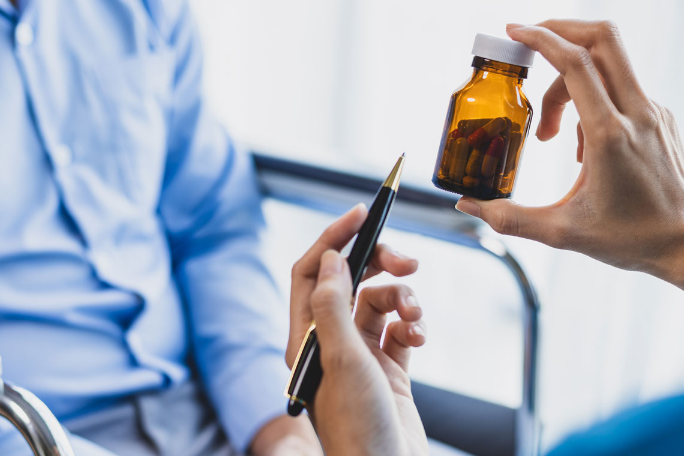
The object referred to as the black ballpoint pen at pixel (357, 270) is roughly 13 cm long.
